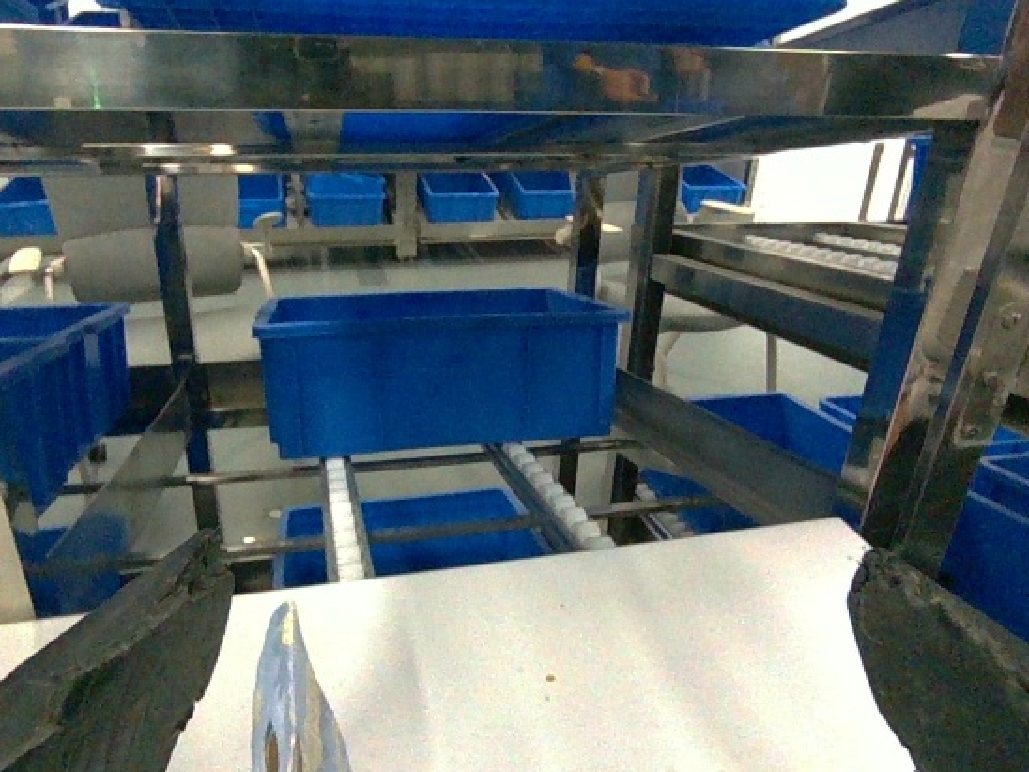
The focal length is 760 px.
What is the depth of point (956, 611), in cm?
8.4
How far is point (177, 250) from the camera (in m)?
1.056
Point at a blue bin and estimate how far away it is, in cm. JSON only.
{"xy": [368, 372], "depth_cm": 89.4}
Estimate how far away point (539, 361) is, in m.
0.930
